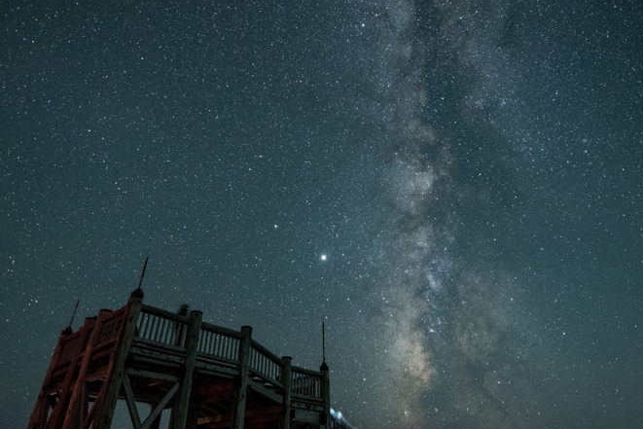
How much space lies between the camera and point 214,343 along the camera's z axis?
13740 mm

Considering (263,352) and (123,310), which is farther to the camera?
(263,352)

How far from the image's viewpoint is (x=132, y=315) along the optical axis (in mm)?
12011

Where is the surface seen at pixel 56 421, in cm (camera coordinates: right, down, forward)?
(-727, 573, 1304)

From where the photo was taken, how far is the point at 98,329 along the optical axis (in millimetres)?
12939

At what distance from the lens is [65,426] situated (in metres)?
11.8

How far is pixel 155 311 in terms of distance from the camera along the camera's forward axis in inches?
497

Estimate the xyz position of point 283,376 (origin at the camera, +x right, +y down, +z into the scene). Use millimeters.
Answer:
(-1280, 5521, 16139)

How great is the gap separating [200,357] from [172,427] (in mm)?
1866

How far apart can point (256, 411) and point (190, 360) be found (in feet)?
16.7

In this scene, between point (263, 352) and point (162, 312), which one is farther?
point (263, 352)

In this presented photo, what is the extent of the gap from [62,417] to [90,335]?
2.33m

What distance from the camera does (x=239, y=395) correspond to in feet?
45.9

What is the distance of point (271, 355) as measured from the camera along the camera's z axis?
1577 centimetres

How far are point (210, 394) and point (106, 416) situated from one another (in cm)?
443

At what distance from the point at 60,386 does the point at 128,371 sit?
4019 millimetres

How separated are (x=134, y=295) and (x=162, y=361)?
188 centimetres

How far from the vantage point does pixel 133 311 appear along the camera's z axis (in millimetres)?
12072

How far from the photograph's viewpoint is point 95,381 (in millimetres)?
12815

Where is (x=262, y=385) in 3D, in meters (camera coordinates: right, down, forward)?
(-1.89, 5.48, 15.20)
